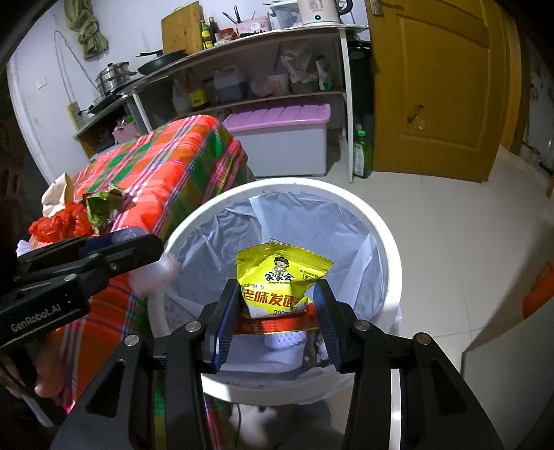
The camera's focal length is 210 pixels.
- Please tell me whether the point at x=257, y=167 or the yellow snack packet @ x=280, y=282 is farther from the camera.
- The point at x=257, y=167
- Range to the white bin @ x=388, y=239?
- 17.2 centimetres
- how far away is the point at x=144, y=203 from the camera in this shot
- 21.2 centimetres
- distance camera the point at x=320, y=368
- 13.9 centimetres
